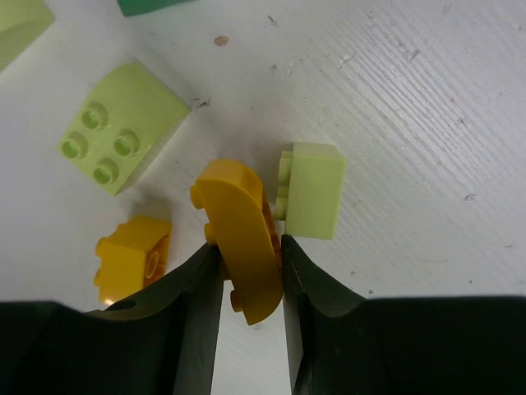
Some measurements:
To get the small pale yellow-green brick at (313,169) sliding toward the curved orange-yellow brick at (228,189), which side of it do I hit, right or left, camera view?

right

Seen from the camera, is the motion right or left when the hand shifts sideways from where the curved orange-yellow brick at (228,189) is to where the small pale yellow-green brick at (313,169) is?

right

